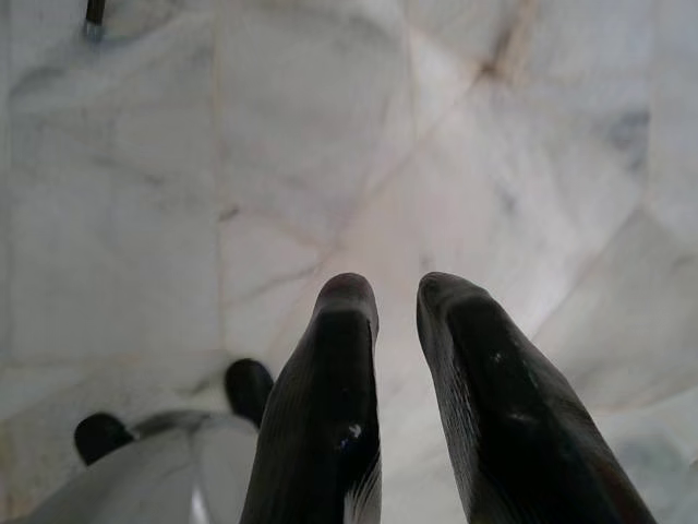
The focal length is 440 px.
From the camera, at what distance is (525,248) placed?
27.37 inches

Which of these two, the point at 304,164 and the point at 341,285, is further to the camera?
the point at 304,164

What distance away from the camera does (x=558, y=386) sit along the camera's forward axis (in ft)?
0.21

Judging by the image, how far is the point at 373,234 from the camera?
0.68m

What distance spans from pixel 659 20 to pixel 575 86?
216mm

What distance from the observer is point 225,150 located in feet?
2.23

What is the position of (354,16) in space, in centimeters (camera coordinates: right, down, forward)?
(0.8, -38.7, 70.3)

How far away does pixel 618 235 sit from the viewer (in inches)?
27.73

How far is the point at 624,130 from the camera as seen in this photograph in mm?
714

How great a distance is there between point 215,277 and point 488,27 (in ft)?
1.92

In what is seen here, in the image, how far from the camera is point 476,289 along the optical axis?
3.15 inches

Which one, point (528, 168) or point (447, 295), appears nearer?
point (447, 295)

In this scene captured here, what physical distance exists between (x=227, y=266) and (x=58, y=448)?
358 millimetres

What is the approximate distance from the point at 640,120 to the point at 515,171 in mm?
232

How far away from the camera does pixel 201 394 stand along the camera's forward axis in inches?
25.71

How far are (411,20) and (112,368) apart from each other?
2.322 feet

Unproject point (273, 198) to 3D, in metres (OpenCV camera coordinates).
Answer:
(-0.117, -0.094, 0.678)

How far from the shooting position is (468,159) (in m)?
0.69

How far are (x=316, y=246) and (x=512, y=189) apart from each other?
0.32 meters

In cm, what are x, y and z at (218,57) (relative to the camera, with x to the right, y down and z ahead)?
(-20.6, -31.7, 69.2)
